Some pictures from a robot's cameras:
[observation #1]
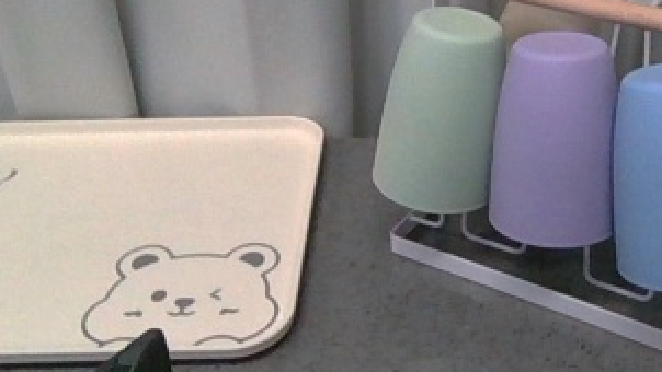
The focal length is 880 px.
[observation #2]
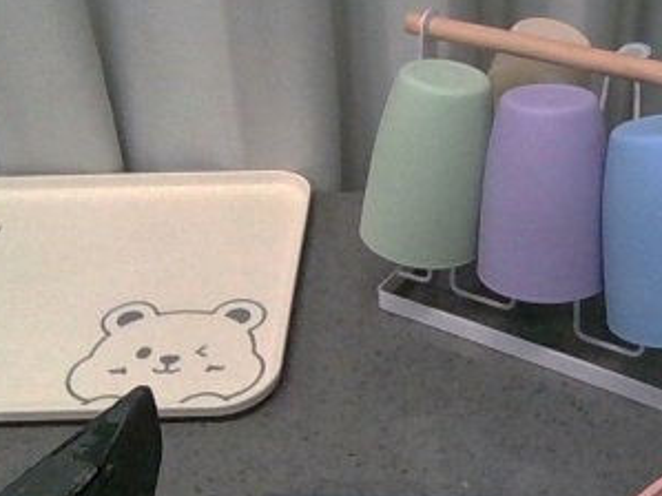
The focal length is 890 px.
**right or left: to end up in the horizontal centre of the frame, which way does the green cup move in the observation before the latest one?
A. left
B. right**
A.

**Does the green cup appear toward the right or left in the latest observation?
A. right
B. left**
A.

